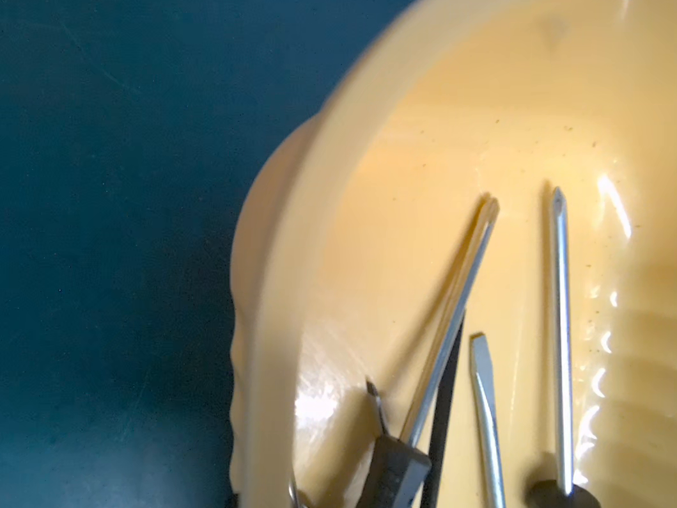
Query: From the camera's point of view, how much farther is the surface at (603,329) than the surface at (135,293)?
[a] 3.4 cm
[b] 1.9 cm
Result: a
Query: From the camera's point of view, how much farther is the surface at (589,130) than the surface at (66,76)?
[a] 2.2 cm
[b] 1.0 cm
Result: a
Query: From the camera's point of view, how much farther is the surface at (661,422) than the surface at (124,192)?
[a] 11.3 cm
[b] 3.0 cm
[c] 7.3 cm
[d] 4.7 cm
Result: b
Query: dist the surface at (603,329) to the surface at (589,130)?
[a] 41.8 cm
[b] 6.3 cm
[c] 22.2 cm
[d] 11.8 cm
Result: b
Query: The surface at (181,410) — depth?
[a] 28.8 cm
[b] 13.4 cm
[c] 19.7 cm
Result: b
